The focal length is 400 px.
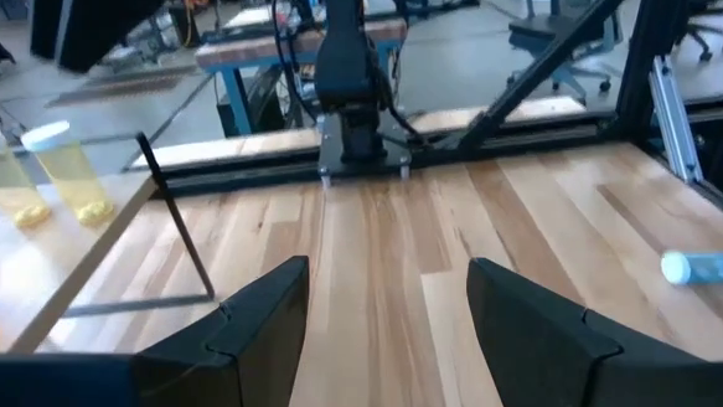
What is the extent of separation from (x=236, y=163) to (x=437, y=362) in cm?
42.4

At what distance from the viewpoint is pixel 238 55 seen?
1444 mm

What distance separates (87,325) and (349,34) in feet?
1.35

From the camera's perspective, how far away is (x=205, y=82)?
3976 mm

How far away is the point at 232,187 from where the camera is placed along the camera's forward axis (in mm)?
570

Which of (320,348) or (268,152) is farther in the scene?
(268,152)

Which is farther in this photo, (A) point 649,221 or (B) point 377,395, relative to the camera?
(A) point 649,221

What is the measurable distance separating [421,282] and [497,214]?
136mm

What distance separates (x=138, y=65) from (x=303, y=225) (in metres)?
5.54

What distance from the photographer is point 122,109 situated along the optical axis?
3.61 metres

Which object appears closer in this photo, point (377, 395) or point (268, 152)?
point (377, 395)

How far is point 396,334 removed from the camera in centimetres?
33.5

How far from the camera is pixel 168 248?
476 mm

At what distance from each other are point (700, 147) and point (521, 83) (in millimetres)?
268

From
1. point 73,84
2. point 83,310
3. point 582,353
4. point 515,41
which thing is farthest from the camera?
point 73,84

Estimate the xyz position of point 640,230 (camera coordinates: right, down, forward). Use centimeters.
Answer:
(27.8, 2.7, 39.8)

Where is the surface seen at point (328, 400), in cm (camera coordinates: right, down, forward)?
(-2.5, 14.5, 29.4)

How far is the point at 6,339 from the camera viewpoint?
0.608ft

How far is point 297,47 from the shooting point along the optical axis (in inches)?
56.99

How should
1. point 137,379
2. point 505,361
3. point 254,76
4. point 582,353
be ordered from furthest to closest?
1. point 254,76
2. point 505,361
3. point 582,353
4. point 137,379

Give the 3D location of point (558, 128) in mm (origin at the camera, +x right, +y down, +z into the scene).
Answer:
(279, -106, 567)

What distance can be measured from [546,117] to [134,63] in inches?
223.23

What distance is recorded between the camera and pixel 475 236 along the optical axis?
42.4 centimetres
